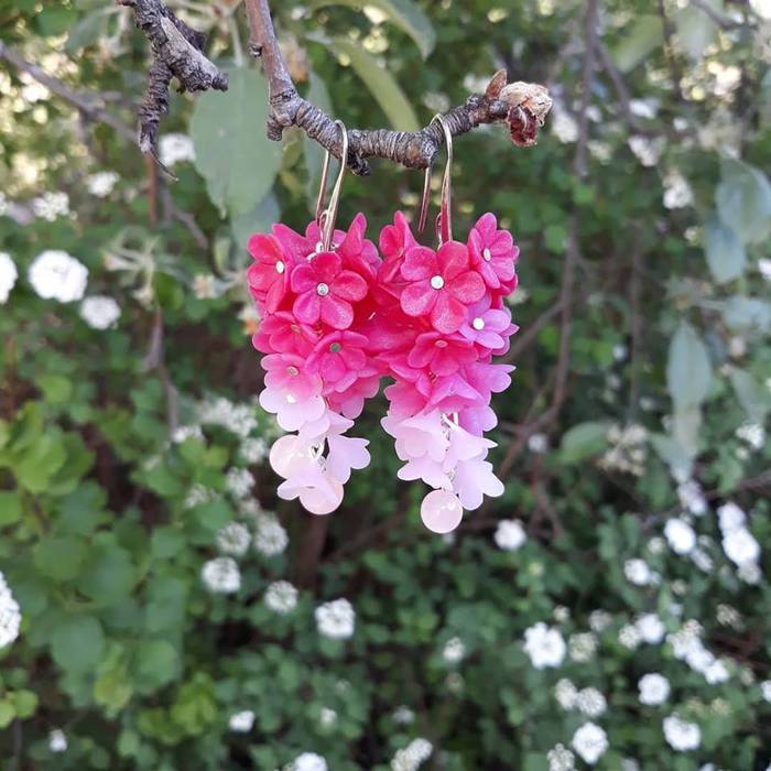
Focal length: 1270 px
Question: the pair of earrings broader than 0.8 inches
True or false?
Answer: True.

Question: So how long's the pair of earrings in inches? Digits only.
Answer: 3

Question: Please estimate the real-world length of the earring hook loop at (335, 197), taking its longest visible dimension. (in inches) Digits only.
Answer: 1

